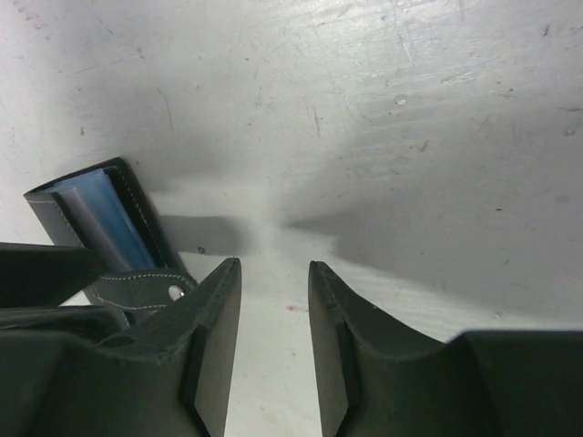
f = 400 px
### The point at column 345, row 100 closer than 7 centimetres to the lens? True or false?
false

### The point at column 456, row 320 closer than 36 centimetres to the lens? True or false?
true

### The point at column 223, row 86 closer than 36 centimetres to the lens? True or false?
true

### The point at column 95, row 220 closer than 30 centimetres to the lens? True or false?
true

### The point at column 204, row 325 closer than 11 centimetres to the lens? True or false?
true

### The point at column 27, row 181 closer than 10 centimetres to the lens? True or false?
false

